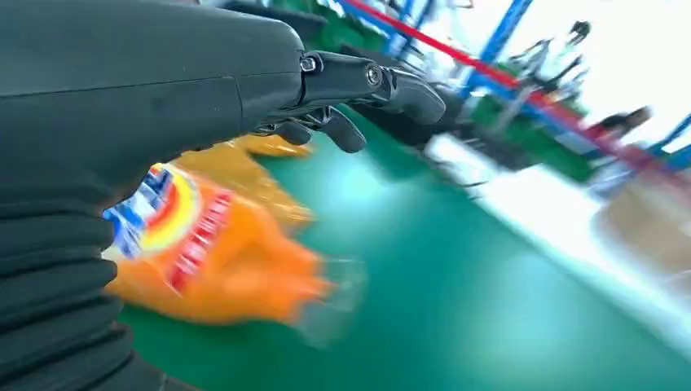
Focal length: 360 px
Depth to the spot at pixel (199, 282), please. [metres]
around 0.203 metres

